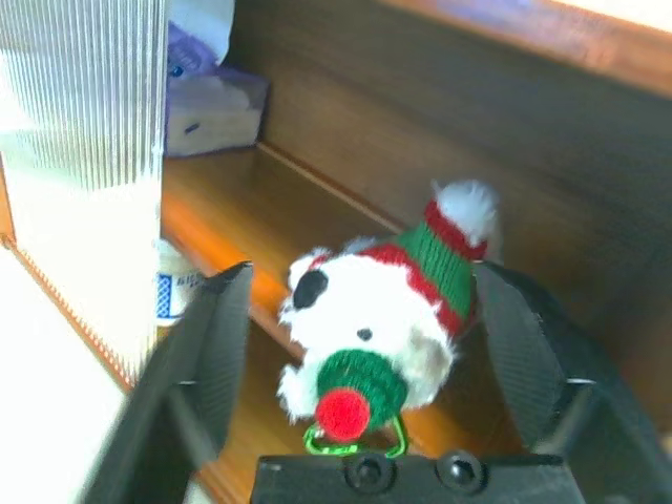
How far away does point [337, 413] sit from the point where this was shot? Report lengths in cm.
Maybe 14.6 cm.

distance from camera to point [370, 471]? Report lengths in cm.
Roughly 6.4 cm.

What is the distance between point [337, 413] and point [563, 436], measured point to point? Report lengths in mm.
Roughly 86 mm.

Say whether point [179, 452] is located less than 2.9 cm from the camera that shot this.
No

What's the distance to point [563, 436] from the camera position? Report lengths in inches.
About 2.9 in from the camera.

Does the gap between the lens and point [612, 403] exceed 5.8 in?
No

